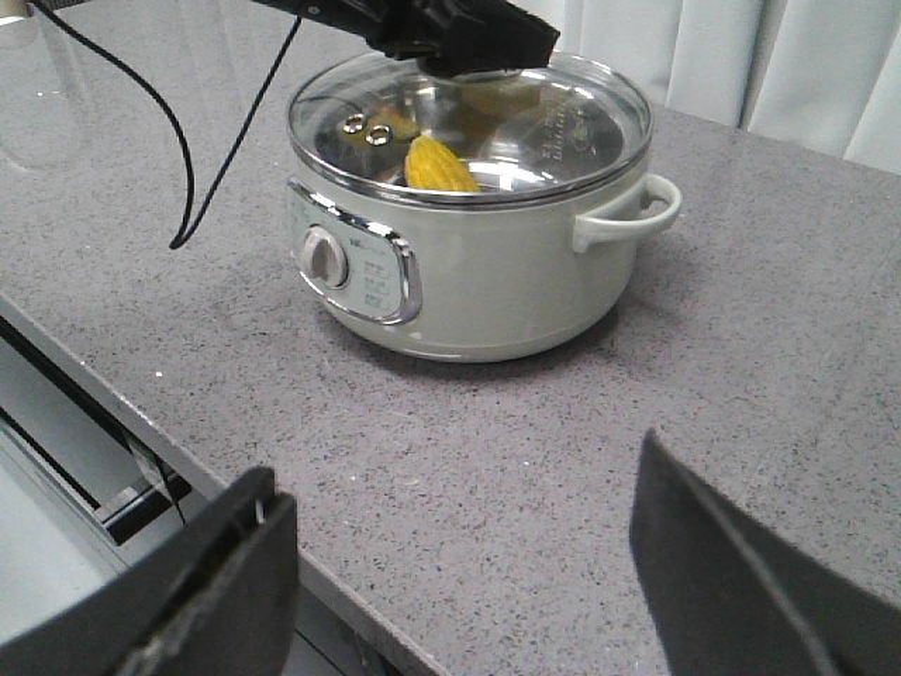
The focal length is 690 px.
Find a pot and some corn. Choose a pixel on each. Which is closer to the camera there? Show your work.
Pot: pixel (496, 273), depth ≈ 39.9 cm
Corn: pixel (432, 165), depth ≈ 49.7 cm
Depths: 39.9 < 49.7
Answer: pot
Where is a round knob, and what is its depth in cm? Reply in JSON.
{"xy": [324, 261], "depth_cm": 42.1}
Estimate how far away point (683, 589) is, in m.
0.094
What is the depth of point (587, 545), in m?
0.369
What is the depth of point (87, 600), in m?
0.076
